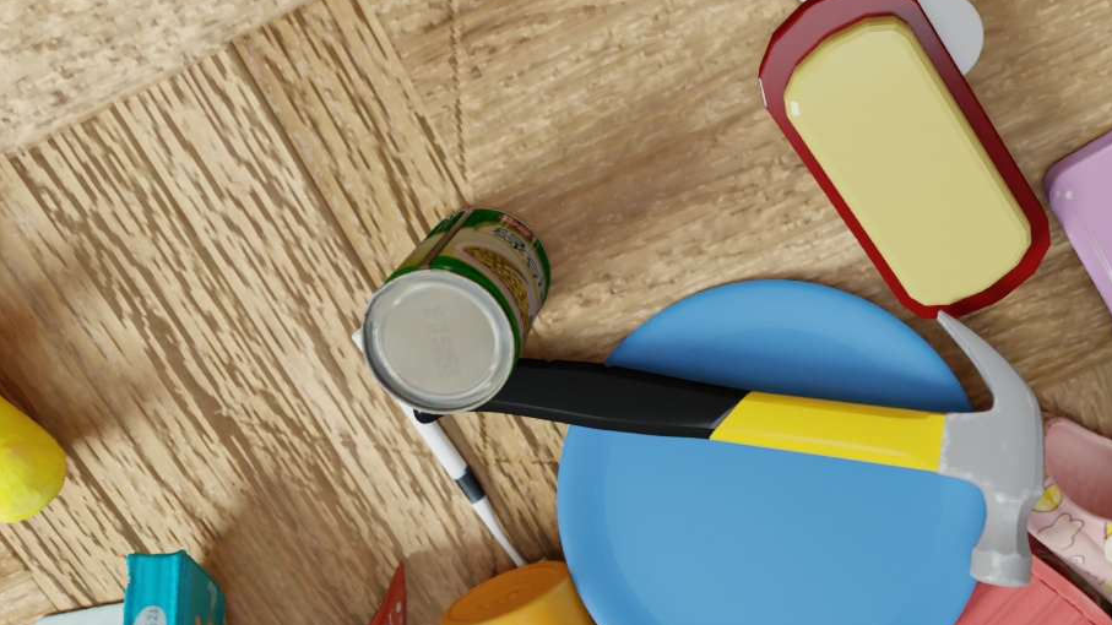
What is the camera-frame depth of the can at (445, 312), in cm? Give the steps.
Edges: (533, 232), (390, 394)
Actual size across the view ≈ 10.2 cm
Size in pixels = √((533 - 390)² + (394 - 232)²) = 216 px
Focal length ≈ 1120 px
Distance = focal length · actual size / size in pixels = 1120 · 10.2 / 216 = 52.9 cm
